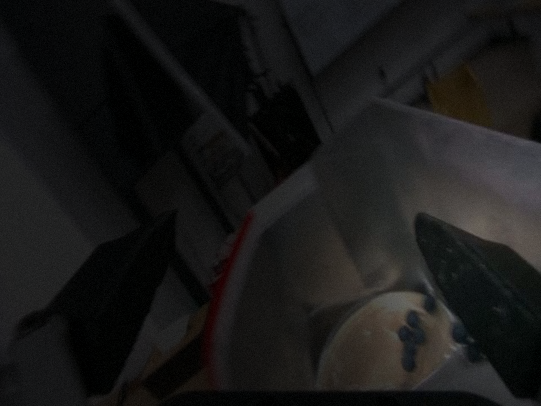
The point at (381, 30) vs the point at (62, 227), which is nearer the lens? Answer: I'd say the point at (62, 227).
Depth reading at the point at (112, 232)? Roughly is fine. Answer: Estimated at 88 centimetres.
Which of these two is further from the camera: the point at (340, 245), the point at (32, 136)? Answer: It's the point at (32, 136).
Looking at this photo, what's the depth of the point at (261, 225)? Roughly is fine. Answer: 36 centimetres, roughly.
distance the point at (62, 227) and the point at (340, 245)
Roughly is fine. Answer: roughly 81 centimetres
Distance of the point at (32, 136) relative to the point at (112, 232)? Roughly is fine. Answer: About 29 centimetres.
